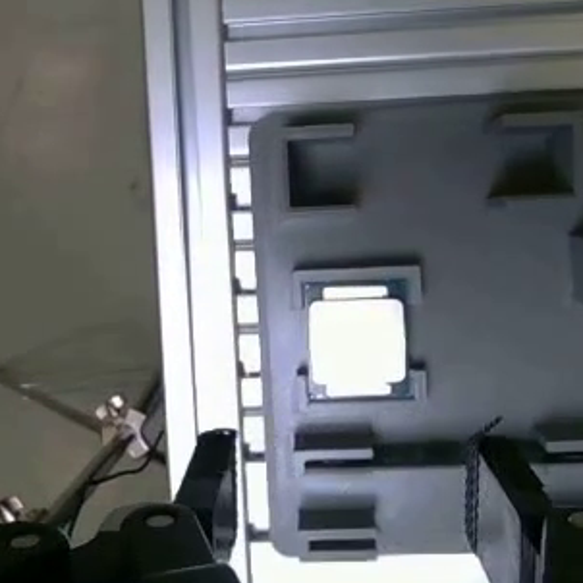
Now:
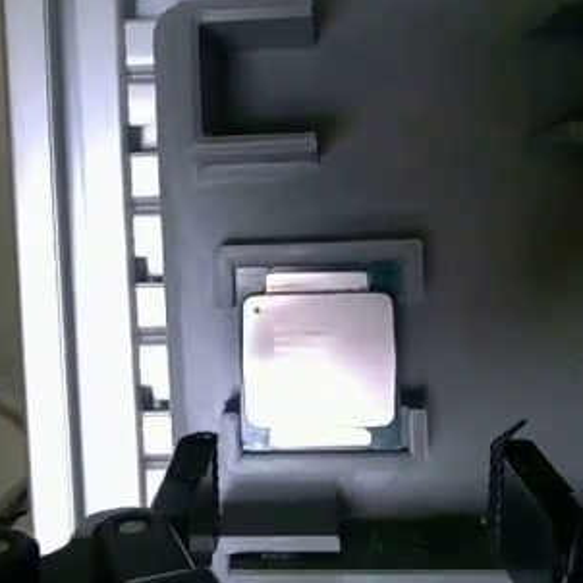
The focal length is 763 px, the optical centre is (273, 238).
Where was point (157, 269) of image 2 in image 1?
[249, 285]
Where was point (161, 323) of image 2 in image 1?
[254, 320]
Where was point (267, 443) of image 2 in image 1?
[325, 394]
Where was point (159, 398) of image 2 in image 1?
[249, 370]
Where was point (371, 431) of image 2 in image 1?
[391, 385]
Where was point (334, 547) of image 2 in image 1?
[369, 456]
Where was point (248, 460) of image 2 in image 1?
[313, 405]
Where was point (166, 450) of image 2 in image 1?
[257, 403]
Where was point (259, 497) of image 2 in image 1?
[320, 429]
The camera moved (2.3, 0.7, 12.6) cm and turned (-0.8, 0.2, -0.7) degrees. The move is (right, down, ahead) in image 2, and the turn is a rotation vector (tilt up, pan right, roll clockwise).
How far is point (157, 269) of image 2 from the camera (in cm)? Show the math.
Same point in image 1: (249, 285)
Lens distortion: small
Without the rotation = (249, 285) rotated by (0.8, -0.2, 0.7) degrees = (246, 274)
Disparity in x = 246 − 157 = 89 px
Pixels from centre = 246 − 273 = -27 px
Depth = (focal length × move right − pixels from centre × move ahead) / disparity = (763 × 2.3 − (-27) × 12.6) / 89 = (1754.9 − (-340.2)) / 89 = 2095.1 / 89 = 23.5 cm
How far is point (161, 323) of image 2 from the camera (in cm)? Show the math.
Same point in image 1: (254, 320)
Lens distortion: small
Without the rotation = (254, 320) rotated by (0.8, -0.2, 0.7) degrees = (250, 309)
Disparity in x = 250 − 161 = 89 px
Pixels from centre = 250 − 273 = -23 px
Depth = (focal length × move right − pixels from centre × move ahead) / disparity = (763 × 2.3 − (-23) × 12.6) / 89 = (1754.9 − (-289.8)) / 89 = 2044.7 / 89 = 23.0 cm
